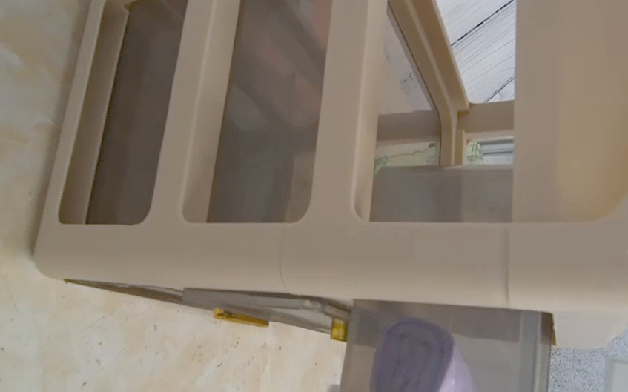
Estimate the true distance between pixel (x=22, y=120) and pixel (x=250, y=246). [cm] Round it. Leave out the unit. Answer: 14
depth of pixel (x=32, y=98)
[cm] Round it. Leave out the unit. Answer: 24
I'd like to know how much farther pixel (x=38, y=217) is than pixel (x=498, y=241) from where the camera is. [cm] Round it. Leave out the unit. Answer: 10
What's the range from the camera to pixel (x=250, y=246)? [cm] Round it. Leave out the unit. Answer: 18
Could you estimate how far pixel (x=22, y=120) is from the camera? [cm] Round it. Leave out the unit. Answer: 24
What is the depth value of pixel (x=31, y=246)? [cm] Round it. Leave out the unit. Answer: 24
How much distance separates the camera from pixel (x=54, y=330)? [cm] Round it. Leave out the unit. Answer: 25
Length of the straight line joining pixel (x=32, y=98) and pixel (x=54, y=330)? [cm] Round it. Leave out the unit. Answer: 11
